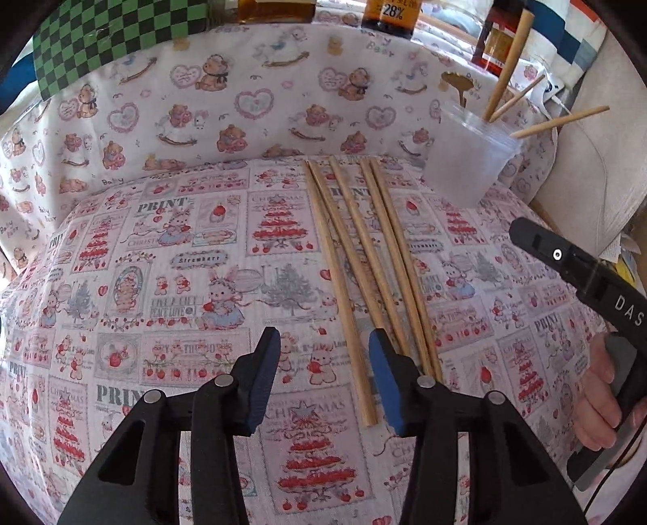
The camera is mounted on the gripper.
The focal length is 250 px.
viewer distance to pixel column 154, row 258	15.6 centimeters
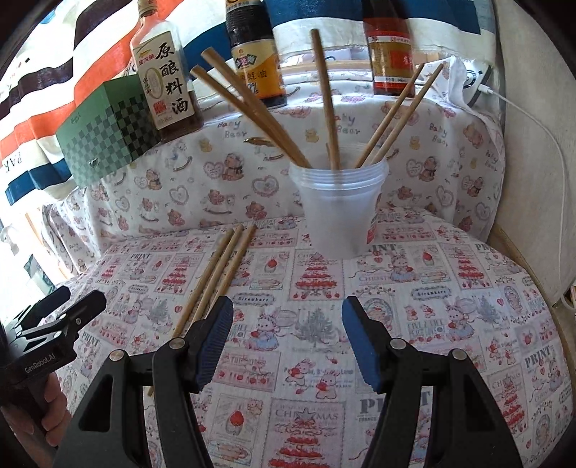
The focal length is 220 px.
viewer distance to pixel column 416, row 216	26.3 centimeters
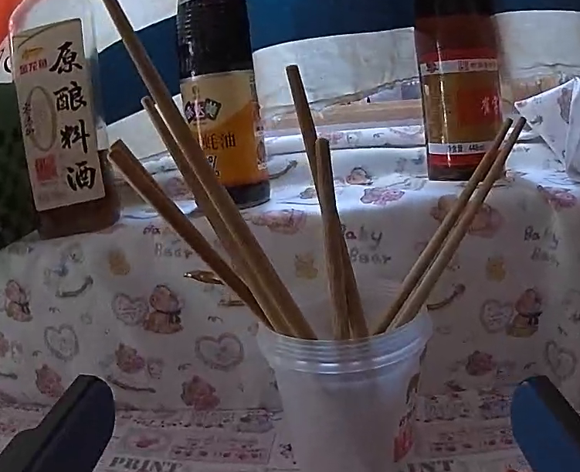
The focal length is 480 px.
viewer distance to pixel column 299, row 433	25.7 centimeters
